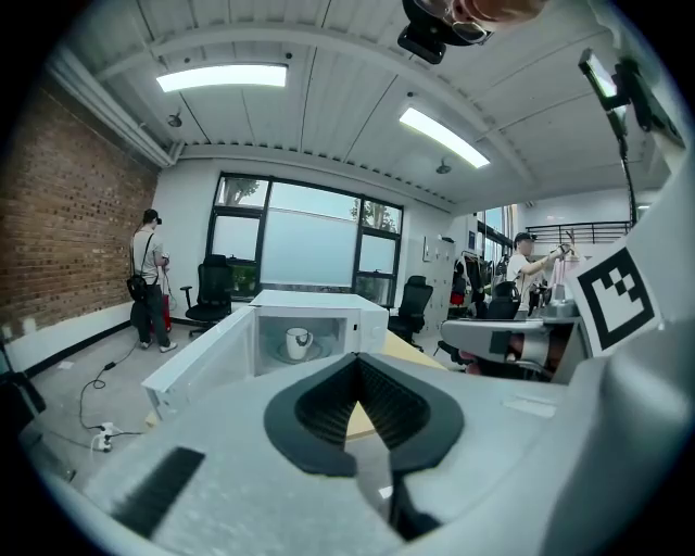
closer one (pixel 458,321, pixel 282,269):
pixel 458,321
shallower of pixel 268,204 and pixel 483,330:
pixel 483,330
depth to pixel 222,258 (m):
2.07
